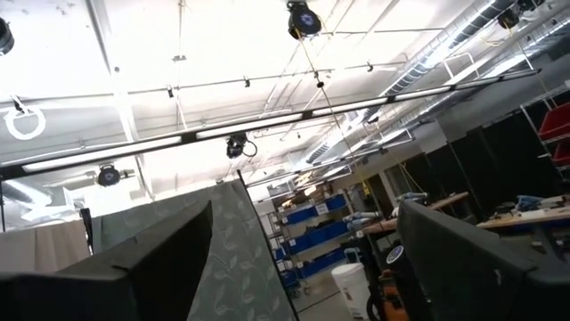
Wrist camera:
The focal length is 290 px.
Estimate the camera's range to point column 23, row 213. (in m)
I'd say 3.652 meters.

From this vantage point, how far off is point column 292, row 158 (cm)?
Depth: 551.9 centimeters.

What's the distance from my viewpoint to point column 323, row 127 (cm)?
Approximately 518.8 centimeters.

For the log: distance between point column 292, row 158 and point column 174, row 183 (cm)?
223.5 centimeters

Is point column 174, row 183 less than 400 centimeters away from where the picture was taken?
no

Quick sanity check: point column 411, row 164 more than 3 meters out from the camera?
yes

